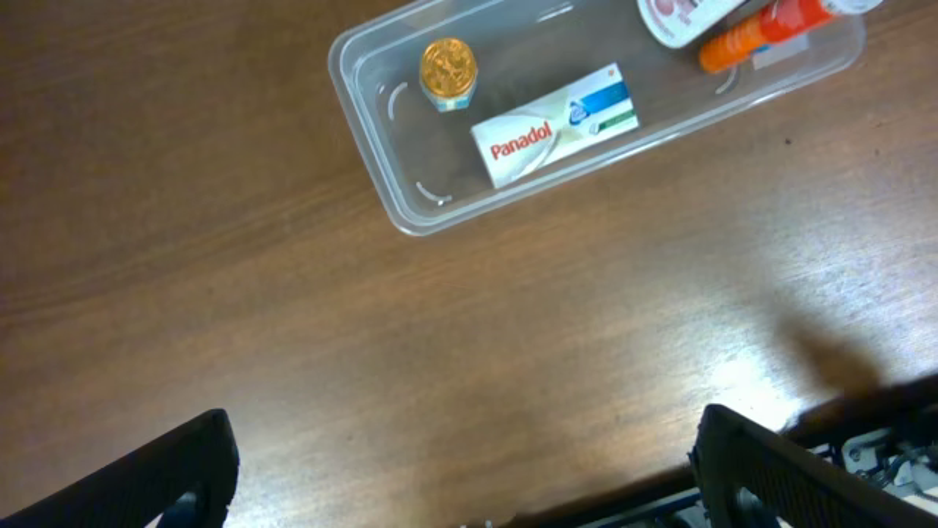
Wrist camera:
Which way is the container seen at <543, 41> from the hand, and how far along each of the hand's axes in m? 0.059 to the right; 0.065 up; 0.356 forward
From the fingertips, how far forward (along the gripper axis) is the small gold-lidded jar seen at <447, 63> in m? 0.293
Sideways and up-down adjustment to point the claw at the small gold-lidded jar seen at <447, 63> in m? 0.016 to the left; 0.052 up
